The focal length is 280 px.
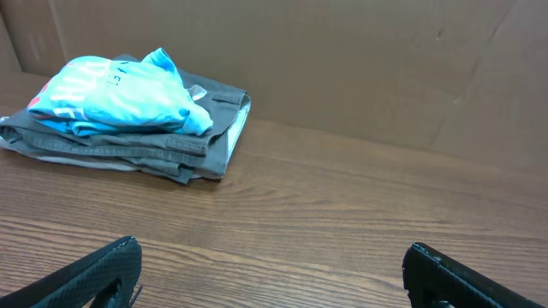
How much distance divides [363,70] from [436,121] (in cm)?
20.8

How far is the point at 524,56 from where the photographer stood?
525mm

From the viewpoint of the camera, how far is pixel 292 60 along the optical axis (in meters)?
0.55

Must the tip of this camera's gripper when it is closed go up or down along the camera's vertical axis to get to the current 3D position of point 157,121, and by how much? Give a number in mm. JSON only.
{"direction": "up", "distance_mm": 73}

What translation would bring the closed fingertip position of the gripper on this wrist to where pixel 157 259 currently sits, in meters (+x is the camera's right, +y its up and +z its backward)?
(-0.114, -0.069, -0.177)

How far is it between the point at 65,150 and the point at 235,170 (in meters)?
0.22

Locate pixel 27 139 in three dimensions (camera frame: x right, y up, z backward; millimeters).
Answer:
(-301, 18, -334)

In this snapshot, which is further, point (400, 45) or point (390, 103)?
point (390, 103)

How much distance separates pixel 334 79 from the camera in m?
0.56

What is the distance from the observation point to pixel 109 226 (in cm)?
29.4

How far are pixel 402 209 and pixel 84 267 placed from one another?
43.2cm

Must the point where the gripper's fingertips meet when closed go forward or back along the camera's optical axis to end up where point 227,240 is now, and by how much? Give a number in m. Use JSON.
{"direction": "forward", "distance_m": 0.214}

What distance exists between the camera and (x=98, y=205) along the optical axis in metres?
0.32

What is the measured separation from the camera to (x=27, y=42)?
55.2 cm

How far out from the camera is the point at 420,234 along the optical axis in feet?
1.25

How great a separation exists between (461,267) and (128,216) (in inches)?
12.62

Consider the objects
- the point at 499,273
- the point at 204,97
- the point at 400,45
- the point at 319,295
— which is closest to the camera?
the point at 319,295

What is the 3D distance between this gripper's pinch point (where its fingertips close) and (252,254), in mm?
218

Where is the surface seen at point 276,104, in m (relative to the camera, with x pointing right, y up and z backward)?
(0.004, 0.107, -0.598)

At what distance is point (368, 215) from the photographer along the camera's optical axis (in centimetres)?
39.5

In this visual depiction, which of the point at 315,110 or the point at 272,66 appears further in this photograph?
the point at 315,110

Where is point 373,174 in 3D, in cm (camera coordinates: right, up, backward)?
(17.7, -3.5, -50.0)

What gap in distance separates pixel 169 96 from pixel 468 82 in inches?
22.32

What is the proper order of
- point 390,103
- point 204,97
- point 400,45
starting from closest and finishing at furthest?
1. point 204,97
2. point 400,45
3. point 390,103

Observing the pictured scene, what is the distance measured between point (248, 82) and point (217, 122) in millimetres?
199

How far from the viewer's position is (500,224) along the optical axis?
0.44 metres

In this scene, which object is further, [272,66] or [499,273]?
[272,66]
